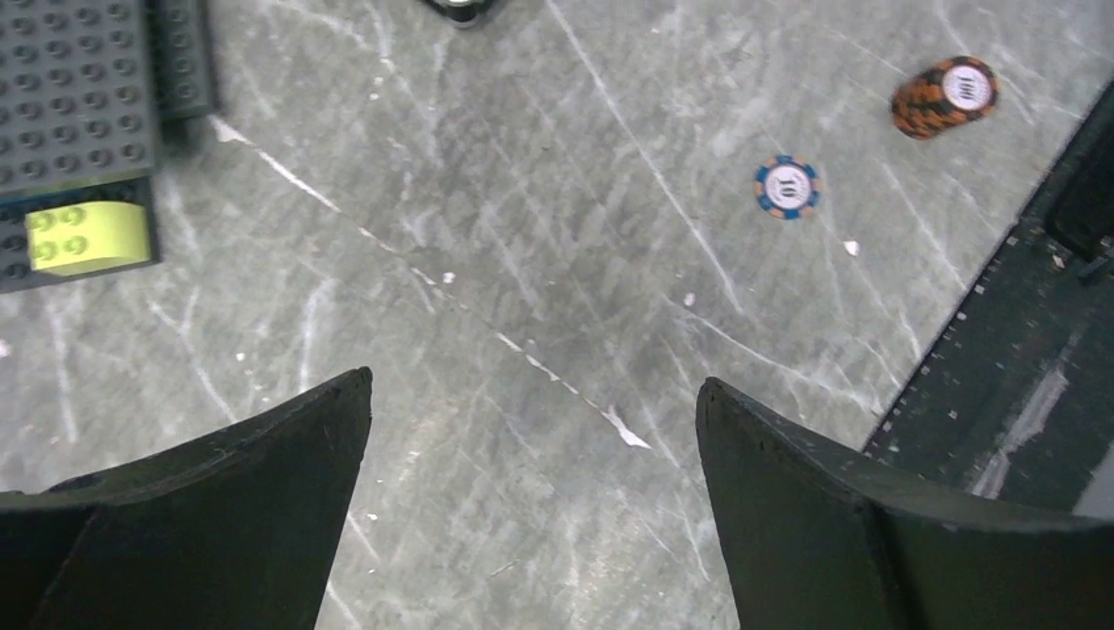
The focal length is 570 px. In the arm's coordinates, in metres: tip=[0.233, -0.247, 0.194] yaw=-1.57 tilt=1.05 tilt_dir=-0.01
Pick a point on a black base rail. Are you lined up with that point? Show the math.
Black base rail: at (1012, 394)
Where the gripper would land if it went straight down: (534, 398)
Error right in the picture: about 0.286 m
Error up in the picture: about 0.006 m
Picture right, in the arm's axes = (cos(yaw), sin(yaw)) = (cos(-1.57), sin(-1.57)) = (0.001, -1.000)
Picture up, in the arm's axes = (-sin(yaw), cos(yaw)) = (1.000, 0.001)
Move = error right * picture right + error up * picture up = 0.286 * (0.001, -1.000) + 0.006 * (1.000, 0.001) = (0.006, -0.286) m
Target = tip + move = (0.233, -0.247) + (0.006, -0.286) = (0.239, -0.533) m
Length of the move = sqrt(0.006^2 + (-0.286)^2) = 0.286 m
Lined up (within 0.02 m)? 0.286 >= 0.02, so no
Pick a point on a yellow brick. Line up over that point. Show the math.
Yellow brick: at (86, 234)
Where the gripper would land if it went straight down: (534, 398)
Error right in the picture: about -0.242 m
Error up in the picture: about 0.081 m
Picture right, in the arm's axes = (cos(yaw), sin(yaw)) = (cos(-1.57), sin(-1.57)) = (0.001, -1.000)
Picture up, in the arm's axes = (-sin(yaw), cos(yaw)) = (1.000, 0.001)
Move = error right * picture right + error up * picture up = -0.242 * (0.001, -1.000) + 0.081 * (1.000, 0.001) = (0.081, 0.242) m
Target = tip + move = (0.233, -0.247) + (0.081, 0.242) = (0.314, -0.005) m
Length of the move = sqrt(0.081^2 + 0.242^2) = 0.255 m
Already lined up (within 0.02 m)? 0.255 >= 0.02, so no
